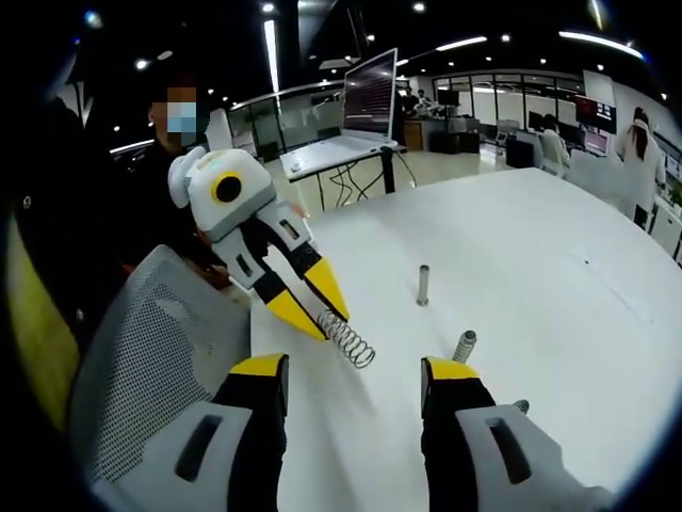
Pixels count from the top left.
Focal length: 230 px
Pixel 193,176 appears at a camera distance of 5.4 inches.
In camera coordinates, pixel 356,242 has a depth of 17.0 inches.
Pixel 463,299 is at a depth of 10.8 inches.
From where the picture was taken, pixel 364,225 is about 18.9 inches away.
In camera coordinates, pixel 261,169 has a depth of 6.7 inches.
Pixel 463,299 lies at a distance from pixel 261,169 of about 11.1 inches.
